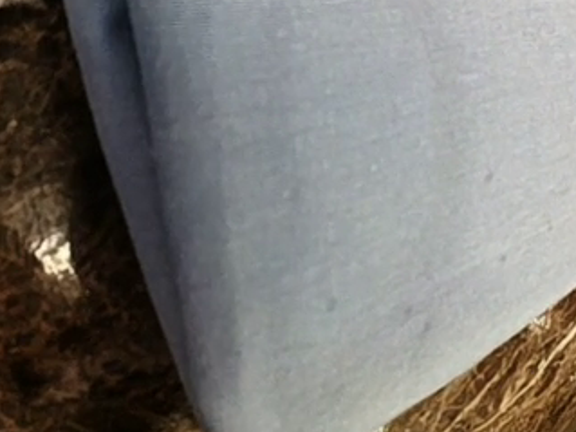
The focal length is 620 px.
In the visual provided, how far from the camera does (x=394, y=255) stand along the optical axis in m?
0.11

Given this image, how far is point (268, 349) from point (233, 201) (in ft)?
0.09

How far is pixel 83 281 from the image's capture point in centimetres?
8.8

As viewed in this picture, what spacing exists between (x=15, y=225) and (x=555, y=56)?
0.378 feet

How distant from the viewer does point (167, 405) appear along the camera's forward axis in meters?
0.10

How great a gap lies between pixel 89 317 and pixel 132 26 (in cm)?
4.5

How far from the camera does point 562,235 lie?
153 millimetres

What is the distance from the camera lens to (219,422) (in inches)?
3.63

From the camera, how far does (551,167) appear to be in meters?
0.14

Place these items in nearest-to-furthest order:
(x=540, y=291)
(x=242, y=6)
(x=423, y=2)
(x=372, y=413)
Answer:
(x=242, y=6), (x=423, y=2), (x=372, y=413), (x=540, y=291)

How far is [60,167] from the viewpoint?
8.1 centimetres

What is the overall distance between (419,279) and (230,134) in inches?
2.08

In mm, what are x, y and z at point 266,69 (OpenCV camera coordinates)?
(-3, -19, 80)

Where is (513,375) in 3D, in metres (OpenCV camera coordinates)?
(0.073, 0.052, 0.188)

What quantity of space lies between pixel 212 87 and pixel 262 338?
0.04m

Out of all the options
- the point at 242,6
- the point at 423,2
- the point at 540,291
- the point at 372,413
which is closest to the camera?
the point at 242,6

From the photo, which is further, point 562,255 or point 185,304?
point 562,255

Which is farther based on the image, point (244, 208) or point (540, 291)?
point (540, 291)

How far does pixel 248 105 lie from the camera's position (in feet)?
0.26

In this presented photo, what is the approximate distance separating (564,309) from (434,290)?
10.6 cm

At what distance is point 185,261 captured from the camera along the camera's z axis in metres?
0.08

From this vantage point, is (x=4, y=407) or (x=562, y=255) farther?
(x=562, y=255)

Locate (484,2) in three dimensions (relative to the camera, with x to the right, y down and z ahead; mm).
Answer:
(37, -39, 107)
